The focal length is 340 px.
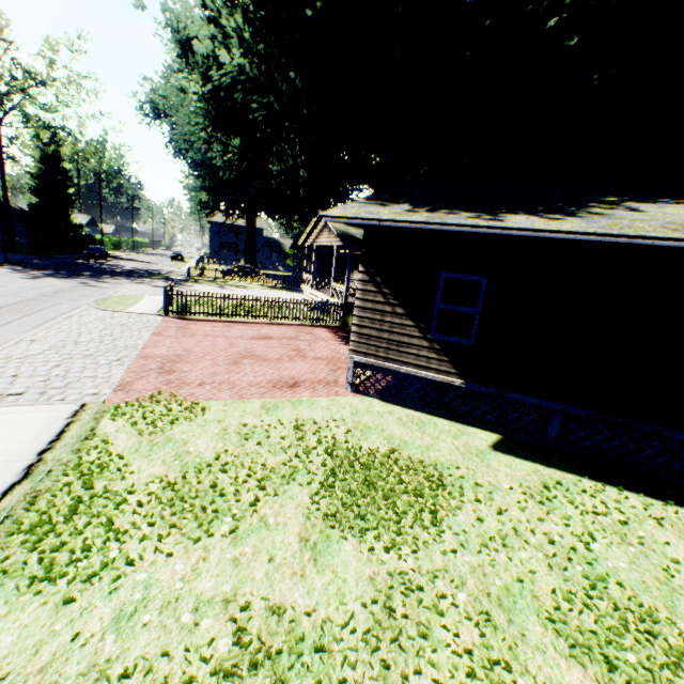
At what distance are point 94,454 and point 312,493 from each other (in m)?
3.63

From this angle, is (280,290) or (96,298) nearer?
(96,298)

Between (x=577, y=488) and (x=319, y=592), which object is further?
(x=577, y=488)

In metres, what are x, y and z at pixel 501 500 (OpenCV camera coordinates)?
(2.65, 2.64, 5.68)

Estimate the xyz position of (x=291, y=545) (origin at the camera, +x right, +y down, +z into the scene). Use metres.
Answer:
(-0.64, 2.56, 4.30)

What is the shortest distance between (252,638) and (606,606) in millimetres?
3969

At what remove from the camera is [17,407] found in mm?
6508

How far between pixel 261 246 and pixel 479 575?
71.2m

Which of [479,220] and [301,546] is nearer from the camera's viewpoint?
[301,546]

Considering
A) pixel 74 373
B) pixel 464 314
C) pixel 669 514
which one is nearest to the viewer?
pixel 669 514

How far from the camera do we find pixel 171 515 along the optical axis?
178 inches

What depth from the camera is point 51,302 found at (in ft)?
52.9

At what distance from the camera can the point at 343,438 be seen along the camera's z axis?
7.05m

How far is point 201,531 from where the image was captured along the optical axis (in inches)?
169

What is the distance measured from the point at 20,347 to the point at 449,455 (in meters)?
11.9

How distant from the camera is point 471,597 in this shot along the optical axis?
12.8 feet

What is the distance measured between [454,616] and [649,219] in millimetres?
7366

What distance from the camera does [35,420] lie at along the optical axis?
617cm

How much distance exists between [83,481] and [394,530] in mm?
4462

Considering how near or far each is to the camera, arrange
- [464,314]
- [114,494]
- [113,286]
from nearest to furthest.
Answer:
[114,494]
[464,314]
[113,286]

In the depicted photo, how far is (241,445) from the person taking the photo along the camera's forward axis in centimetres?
635

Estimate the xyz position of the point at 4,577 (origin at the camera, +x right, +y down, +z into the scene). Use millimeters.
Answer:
(-3437, 2402, 3486)

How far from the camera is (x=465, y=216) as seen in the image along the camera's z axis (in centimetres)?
705
